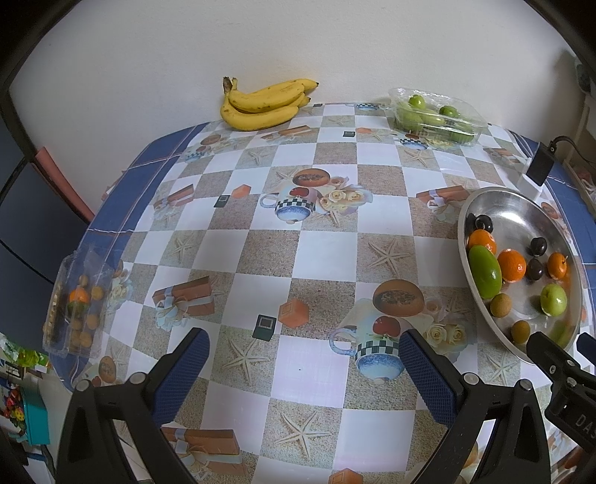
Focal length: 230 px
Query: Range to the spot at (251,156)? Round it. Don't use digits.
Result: thirty-six centimetres
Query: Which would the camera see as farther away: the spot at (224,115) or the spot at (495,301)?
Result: the spot at (224,115)
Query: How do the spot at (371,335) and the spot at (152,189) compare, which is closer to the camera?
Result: the spot at (371,335)
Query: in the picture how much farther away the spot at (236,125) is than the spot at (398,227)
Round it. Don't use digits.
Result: sixteen centimetres
